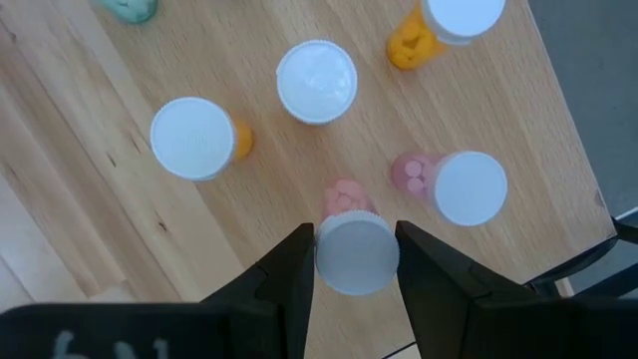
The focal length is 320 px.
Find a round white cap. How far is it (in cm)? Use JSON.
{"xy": [191, 128], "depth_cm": 10.2}
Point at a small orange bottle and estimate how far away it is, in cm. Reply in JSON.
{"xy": [444, 23], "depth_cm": 10.4}
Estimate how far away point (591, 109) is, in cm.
89.7
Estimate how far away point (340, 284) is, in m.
0.099
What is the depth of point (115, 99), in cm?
29.5
